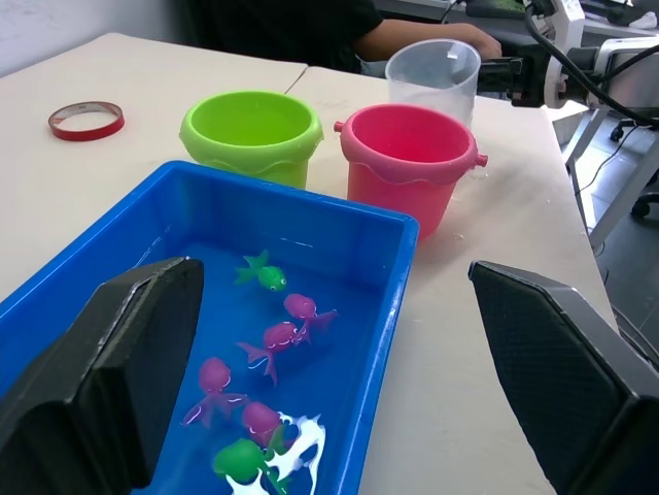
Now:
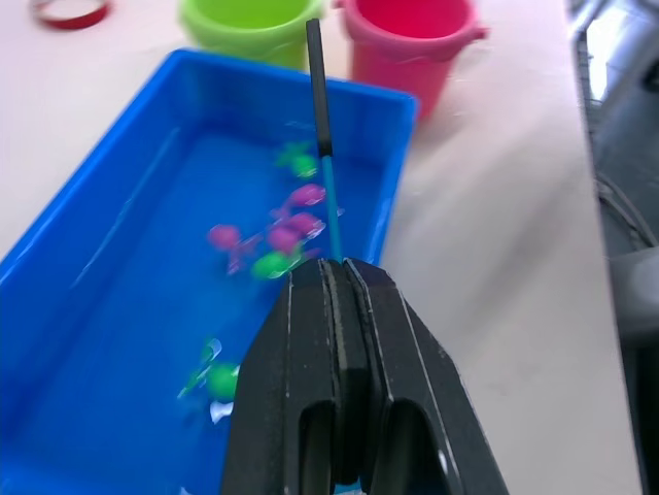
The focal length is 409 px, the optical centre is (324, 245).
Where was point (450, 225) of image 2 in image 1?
[456, 360]
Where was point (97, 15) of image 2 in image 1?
[108, 130]
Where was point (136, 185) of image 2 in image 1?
hidden
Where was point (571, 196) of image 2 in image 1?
hidden
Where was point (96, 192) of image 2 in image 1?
[45, 306]
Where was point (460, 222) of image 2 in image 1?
[468, 356]
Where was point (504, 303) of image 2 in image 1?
[526, 464]
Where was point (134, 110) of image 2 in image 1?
[110, 219]
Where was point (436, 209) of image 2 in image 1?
[439, 341]
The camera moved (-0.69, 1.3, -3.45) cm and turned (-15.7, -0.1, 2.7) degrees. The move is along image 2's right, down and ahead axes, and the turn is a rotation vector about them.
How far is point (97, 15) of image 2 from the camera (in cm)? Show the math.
In image 1: (108, 130)
Lens distortion: small
Without the rotation = (108, 130) rotated by (15.7, 0.1, -2.7) degrees = (74, 8)
Disparity in x = 74 − 97 = -23 px
Pixels from centre = 74 − 324 = -250 px
Depth = (focal length × move right − pixels from centre × move ahead) / disparity = (409 × (-0.69) − (-250) × (-3.45)) / (-23) = (-282.21 − 862.5) / (-23) = -1144.71 / (-23) = 49.8 cm
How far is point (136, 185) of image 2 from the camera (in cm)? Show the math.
In image 1: hidden, so can't triangulate
Depth ≈ 29.1 cm
